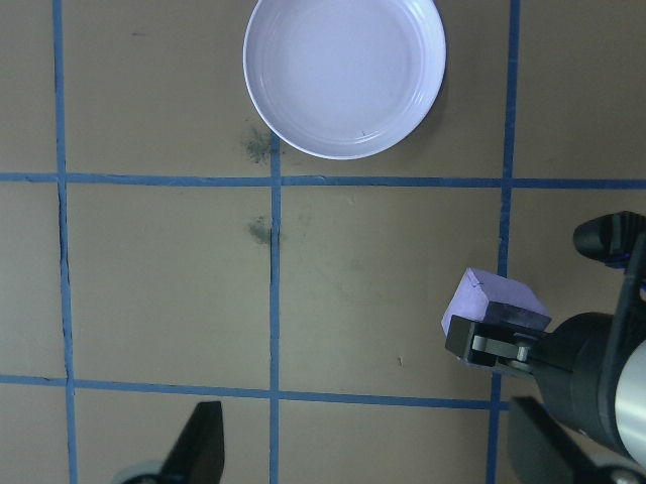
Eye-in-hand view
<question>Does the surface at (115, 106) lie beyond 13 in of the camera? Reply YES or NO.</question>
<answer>YES.</answer>
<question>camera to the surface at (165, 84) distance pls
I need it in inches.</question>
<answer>Approx. 19.6 in.</answer>
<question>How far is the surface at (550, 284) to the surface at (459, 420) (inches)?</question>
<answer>Approx. 6.9 in.</answer>
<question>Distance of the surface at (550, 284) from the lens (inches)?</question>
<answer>Approx. 18.9 in.</answer>
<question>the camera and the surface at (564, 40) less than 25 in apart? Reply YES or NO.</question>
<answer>YES.</answer>
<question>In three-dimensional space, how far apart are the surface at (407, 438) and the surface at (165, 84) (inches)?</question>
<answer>Approx. 18.2 in.</answer>
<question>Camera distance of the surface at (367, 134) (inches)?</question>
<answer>Approx. 18.8 in.</answer>
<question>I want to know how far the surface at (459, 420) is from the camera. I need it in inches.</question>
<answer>Approx. 19.8 in.</answer>
